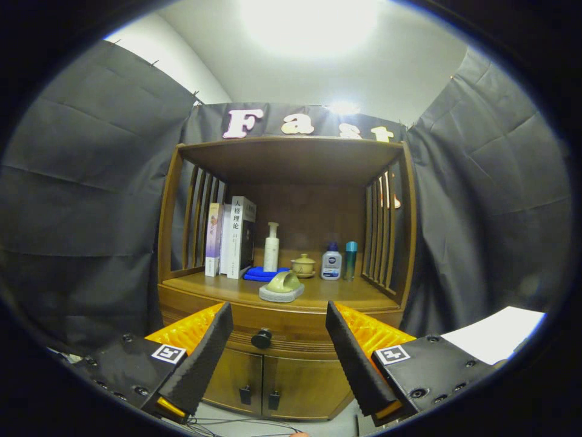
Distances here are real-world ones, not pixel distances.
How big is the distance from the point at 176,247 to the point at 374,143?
1.015 meters

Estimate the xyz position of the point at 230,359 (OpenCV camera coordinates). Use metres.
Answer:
(-0.129, 0.351, 0.314)

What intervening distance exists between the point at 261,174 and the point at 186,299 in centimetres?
47.6

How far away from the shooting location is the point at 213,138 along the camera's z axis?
1.206 m

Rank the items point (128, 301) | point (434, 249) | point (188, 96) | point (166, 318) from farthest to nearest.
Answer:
1. point (188, 96)
2. point (434, 249)
3. point (128, 301)
4. point (166, 318)

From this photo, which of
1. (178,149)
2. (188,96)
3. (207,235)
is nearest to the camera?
(178,149)

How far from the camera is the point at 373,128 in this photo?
1.323 m

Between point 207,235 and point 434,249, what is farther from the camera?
point 434,249

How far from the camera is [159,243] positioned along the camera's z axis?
15.21 inches

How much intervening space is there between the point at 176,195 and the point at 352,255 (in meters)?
0.542

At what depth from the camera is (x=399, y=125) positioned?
1.376 m

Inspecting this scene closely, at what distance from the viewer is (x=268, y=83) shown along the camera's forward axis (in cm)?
202.3

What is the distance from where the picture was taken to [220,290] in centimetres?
40.1

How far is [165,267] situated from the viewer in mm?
395

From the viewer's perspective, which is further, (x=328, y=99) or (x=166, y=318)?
(x=328, y=99)

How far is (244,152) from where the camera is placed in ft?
1.519

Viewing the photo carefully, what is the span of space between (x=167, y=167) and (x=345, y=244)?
110.2 centimetres

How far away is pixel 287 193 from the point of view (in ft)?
2.419

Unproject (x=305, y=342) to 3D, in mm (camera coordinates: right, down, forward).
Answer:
(32, 278, 318)

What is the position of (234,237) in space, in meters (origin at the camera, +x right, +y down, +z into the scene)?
(-0.159, 0.061, 0.546)

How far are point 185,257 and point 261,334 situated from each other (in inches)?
12.82

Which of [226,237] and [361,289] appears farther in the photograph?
[226,237]

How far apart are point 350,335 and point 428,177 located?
145.9 cm
